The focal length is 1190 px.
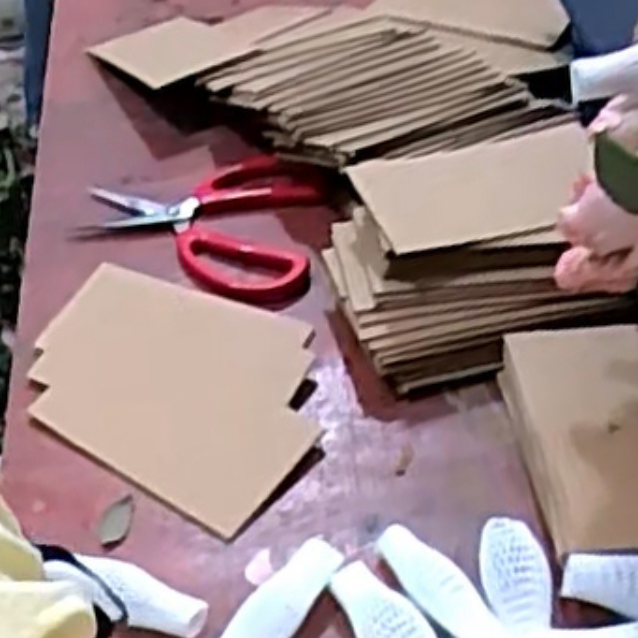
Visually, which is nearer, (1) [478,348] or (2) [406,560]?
(2) [406,560]

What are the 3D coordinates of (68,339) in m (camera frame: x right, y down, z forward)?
(-0.144, 0.012, 0.669)

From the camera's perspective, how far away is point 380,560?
54.6cm

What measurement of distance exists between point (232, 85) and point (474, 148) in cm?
18.8

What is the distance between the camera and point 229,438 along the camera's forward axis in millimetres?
610

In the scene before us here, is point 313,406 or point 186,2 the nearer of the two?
point 313,406

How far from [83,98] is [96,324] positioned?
27.5 centimetres

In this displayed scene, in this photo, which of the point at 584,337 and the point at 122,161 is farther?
the point at 122,161

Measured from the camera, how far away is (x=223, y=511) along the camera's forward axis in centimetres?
57.9

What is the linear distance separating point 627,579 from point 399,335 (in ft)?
0.590

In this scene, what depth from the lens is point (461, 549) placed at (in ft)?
1.878

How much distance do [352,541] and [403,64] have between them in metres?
0.383

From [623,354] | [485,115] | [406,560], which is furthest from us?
[485,115]

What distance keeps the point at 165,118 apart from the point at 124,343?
230 mm

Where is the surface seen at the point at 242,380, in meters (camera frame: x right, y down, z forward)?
(-0.042, 0.034, 0.644)

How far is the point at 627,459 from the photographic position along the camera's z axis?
56.8cm

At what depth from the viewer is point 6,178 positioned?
1.963m

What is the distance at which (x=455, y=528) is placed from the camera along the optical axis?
57.8cm

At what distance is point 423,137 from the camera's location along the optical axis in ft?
2.424

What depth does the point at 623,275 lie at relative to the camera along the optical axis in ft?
1.833

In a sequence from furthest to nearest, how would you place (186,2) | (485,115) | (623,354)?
1. (186,2)
2. (485,115)
3. (623,354)

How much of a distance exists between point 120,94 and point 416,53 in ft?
0.693

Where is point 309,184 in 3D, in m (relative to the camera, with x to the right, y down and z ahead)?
(-0.007, -0.087, 0.779)
